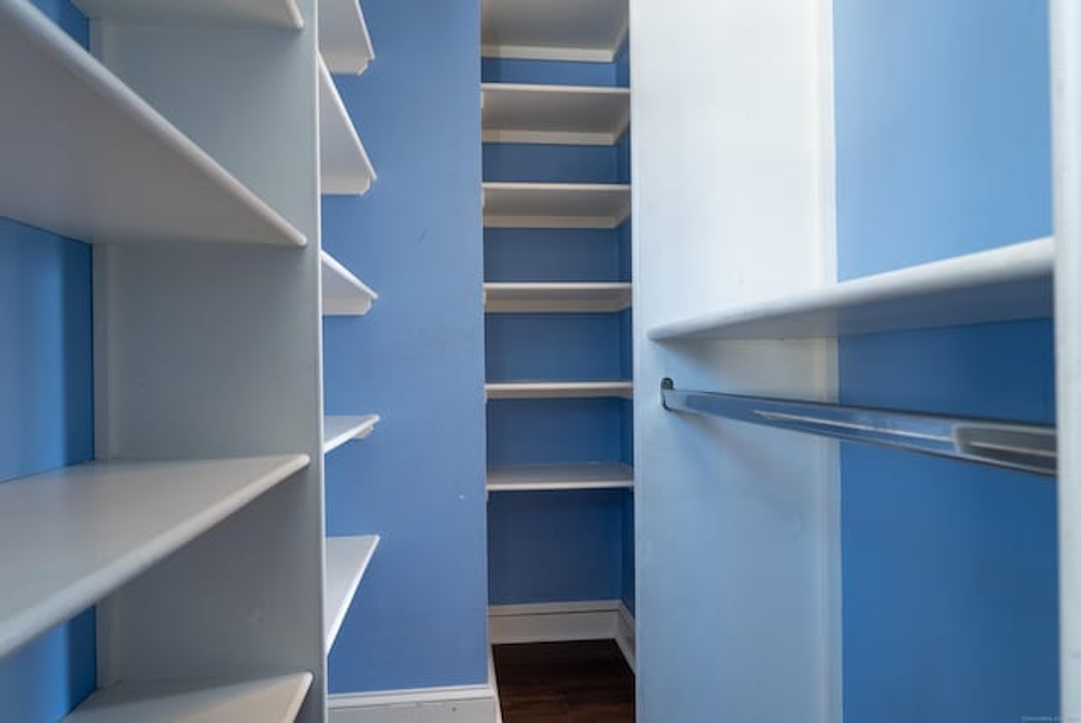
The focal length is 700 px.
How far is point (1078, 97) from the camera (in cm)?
49.4
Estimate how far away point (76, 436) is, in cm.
84.1
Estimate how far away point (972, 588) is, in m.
0.96
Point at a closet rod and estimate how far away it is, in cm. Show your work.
Pixel: (884, 426)
Edges: (661, 396), (1056, 456)
Apparent span = √((1056 − 661)² + (456 − 396)²) = 400 px
Real span ≈ 43.7 cm
Depth = focal length × real span ÷ apparent span = 700 × 43.7 ÷ 400 = 76.5 cm
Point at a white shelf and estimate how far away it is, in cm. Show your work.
Pixel: (896, 299)
Edges: (649, 337), (1051, 276)
Apparent span = √((1051 − 649)² + (337 − 276)²) = 407 px
Real span ≈ 42.3 cm
Depth = focal length × real span ÷ apparent span = 700 × 42.3 ÷ 407 = 72.8 cm
